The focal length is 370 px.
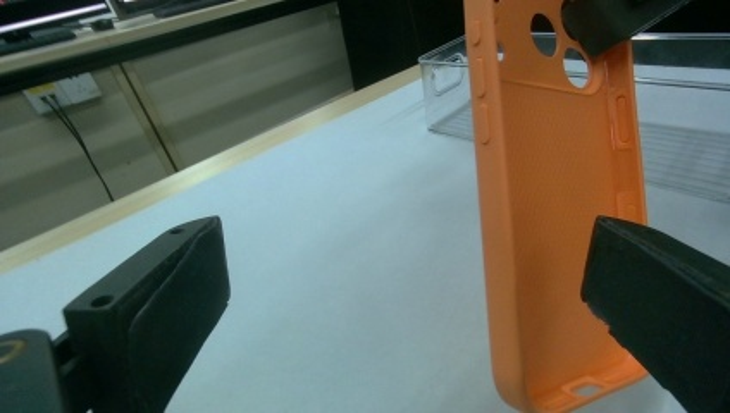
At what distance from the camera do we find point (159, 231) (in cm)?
31.1

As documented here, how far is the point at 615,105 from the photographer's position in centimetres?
14.5

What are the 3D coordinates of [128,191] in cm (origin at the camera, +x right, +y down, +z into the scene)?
(-82.5, -4.9, 129.7)

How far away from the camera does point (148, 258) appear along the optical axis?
0.070 metres

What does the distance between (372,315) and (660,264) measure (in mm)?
155

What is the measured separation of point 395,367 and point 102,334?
147 millimetres

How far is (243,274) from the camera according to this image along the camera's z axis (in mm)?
251

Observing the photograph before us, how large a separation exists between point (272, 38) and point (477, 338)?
1527 mm

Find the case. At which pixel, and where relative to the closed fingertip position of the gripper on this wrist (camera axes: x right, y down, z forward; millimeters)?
(550, 215), offset (58, -3, 24)

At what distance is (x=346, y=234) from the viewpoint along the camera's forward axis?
267 mm

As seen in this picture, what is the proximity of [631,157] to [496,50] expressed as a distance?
0.073 m

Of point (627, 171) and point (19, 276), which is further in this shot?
point (19, 276)

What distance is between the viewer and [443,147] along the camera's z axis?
34.8cm

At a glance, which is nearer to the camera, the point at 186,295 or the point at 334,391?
the point at 186,295

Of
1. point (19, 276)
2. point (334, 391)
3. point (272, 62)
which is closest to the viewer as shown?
point (334, 391)

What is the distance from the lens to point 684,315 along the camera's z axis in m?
0.064

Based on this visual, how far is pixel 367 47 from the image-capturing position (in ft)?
4.459

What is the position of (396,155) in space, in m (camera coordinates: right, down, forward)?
(0.031, -0.047, 0.350)
